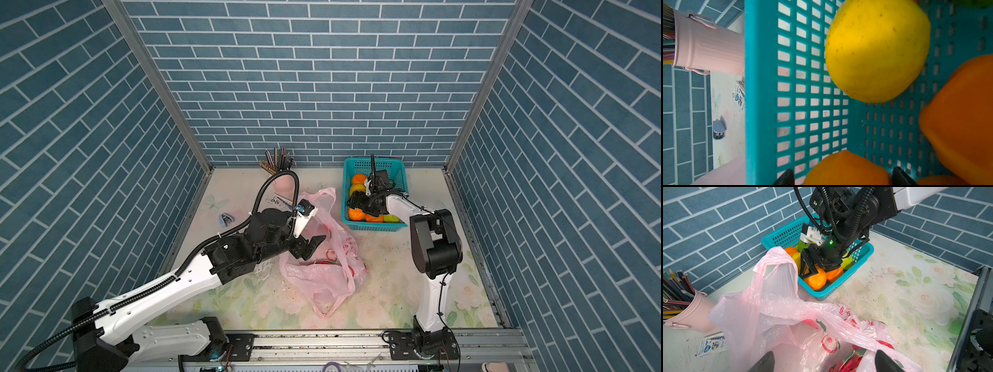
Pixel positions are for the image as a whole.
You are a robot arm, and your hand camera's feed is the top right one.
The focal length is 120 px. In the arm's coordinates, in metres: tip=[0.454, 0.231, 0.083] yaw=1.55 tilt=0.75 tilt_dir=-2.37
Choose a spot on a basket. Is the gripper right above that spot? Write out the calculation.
Basket: pixel (761, 84)
Where the gripper would land: (869, 151)
Gap right in the picture ≈ -0.034 m
Gap up in the picture ≈ 0.062 m
Picture right, in the arm's axes = (cos(yaw), sin(yaw)) = (cos(1.55), sin(1.55)) = (0.021, 1.000)
Picture up, in the arm's axes = (-sin(yaw), cos(yaw)) = (-1.000, 0.021)
Move = gap right * picture right + gap up * picture up = -0.034 * (0.021, 1.000) + 0.062 * (-1.000, 0.021) = (-0.063, -0.033) m
New position = tip + move = (0.454, 0.231) + (-0.063, -0.033) = (0.391, 0.198) m
Distance to move = sqrt((-0.063)^2 + (-0.033)^2) = 0.071 m
Lined up (within 0.02 m)? 0.071 >= 0.02, so no
